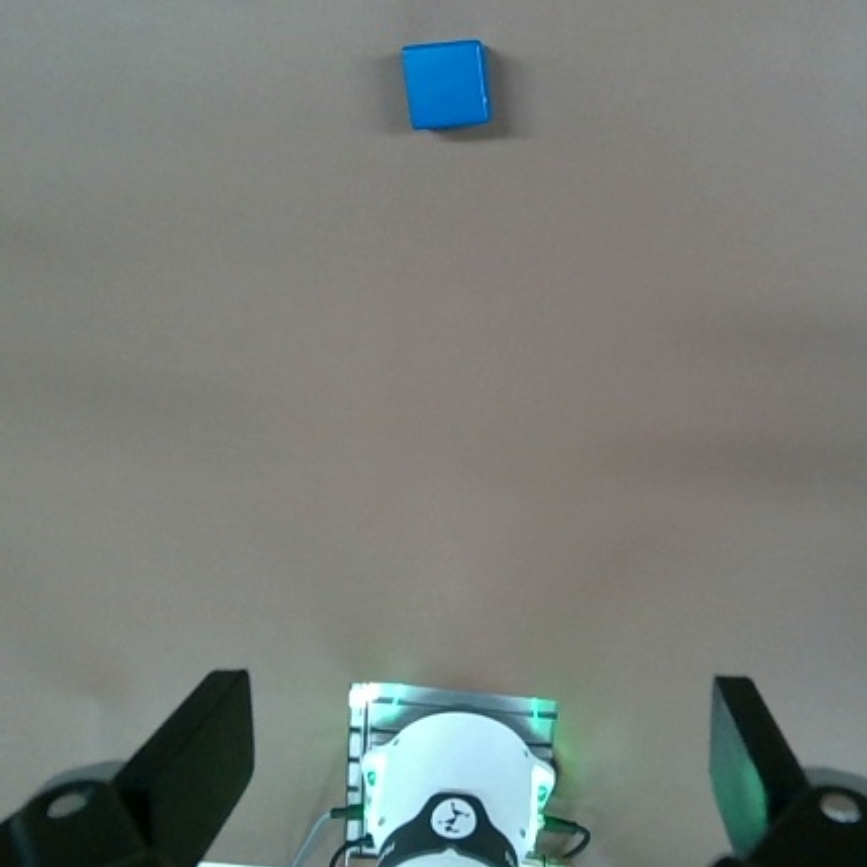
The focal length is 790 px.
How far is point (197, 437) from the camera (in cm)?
62.9
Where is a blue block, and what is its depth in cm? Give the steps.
Position in the image: (445, 73)
Endpoints: (407, 88), (487, 81)
Apparent span = √((487 − 407)² + (88 − 81)²) = 80 px
True span ≈ 5.1 cm
Distance = focal length × true span ÷ apparent span = 790 × 5.1 ÷ 80 = 50.4 cm
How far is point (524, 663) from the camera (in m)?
0.72
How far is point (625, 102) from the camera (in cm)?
53.8
